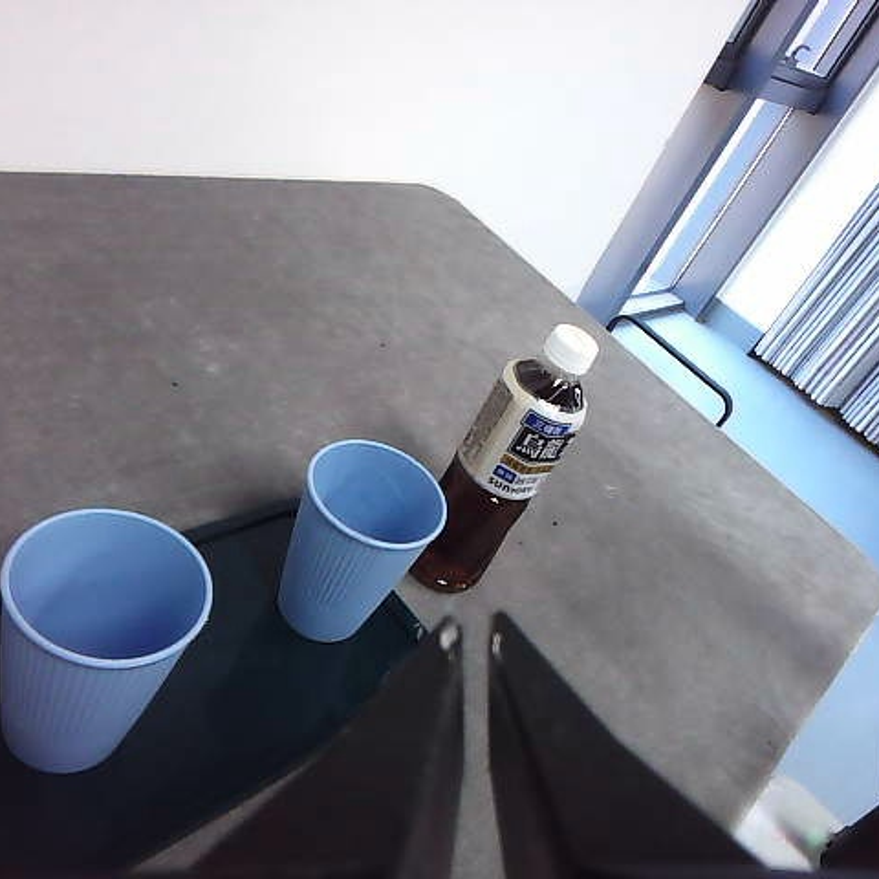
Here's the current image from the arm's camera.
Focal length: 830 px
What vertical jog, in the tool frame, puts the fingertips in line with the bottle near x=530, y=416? Down by 9 cm.
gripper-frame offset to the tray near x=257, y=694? Left by 12 cm; down by 22 cm; forward by 28 cm.
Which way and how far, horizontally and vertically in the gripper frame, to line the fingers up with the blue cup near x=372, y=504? Left by 7 cm; down by 15 cm.
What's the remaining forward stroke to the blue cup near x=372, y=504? 36 cm.
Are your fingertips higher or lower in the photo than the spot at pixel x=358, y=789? Higher.
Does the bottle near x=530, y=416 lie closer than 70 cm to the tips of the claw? Yes.
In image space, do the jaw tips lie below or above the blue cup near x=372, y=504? Below.
